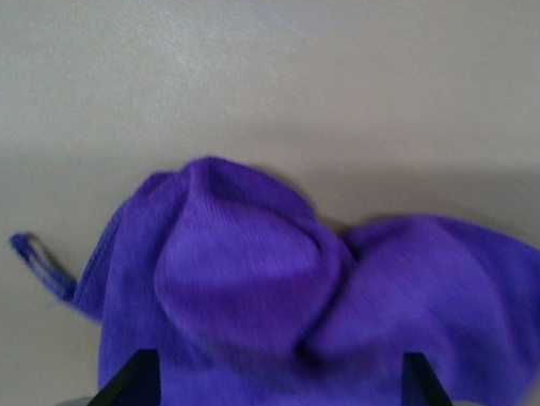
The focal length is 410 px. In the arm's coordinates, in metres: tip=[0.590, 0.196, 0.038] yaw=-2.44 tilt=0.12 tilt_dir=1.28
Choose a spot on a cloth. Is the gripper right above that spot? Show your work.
Cloth: pixel (282, 321)
Spot straight below the gripper: (289, 344)
Error right in the image ≈ -0.003 m
Error up in the image ≈ 0.010 m
Image right, in the arm's axes = (cos(yaw), sin(yaw)) = (cos(-2.44), sin(-2.44)) = (-0.764, -0.645)
Image up, in the arm's axes = (-sin(yaw), cos(yaw)) = (0.645, -0.764)
Move = error right · image right + error up · image up = -0.003 · (-0.764, -0.645) + 0.010 · (0.645, -0.764) = (0.009, -0.006) m
New position = tip + move = (0.590, 0.196) + (0.009, -0.006) = (0.599, 0.190) m
Length of the move = √(0.009² + (-0.006)²) = 0.011 m
Lined up (within 0.02 m)? 0.011 < 0.02, so yes
